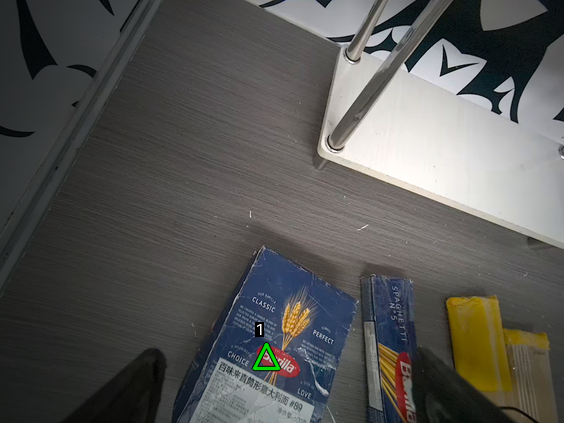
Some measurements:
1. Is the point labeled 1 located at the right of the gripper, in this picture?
No
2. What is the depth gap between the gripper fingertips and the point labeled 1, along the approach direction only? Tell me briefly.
About 117mm, forward only.
